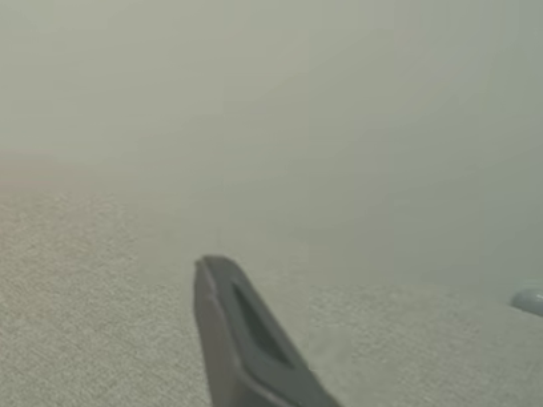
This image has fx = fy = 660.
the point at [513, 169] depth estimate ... 64.0 cm
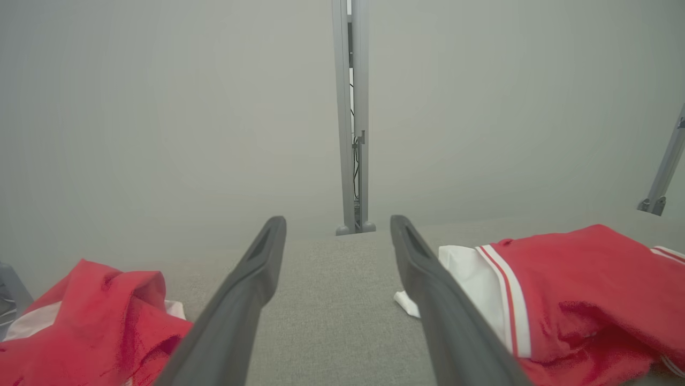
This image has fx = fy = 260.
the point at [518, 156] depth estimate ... 73.3 cm
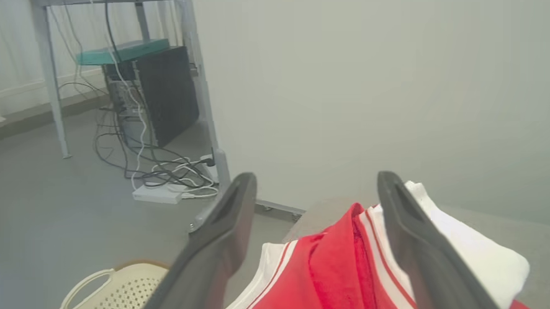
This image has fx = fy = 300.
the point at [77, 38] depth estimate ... 235.8 cm
